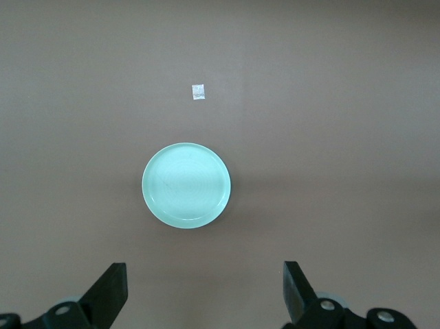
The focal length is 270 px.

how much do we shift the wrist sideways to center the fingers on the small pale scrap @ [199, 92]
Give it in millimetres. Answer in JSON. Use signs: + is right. {"right_mm": -36}
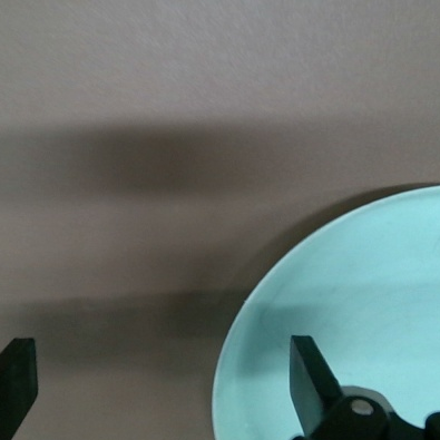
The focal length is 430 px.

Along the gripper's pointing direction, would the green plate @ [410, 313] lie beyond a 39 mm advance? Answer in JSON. {"estimate": false}
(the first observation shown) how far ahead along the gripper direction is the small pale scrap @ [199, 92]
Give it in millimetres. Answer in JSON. {"estimate_mm": 397}
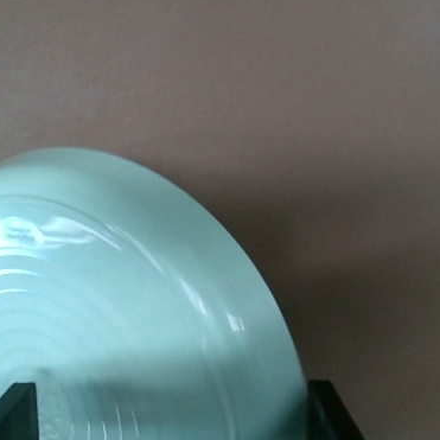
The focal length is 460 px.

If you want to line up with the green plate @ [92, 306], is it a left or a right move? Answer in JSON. {"estimate": "left"}
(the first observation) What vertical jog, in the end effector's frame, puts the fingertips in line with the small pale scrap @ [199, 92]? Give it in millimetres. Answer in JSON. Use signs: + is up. {"up_mm": 182}
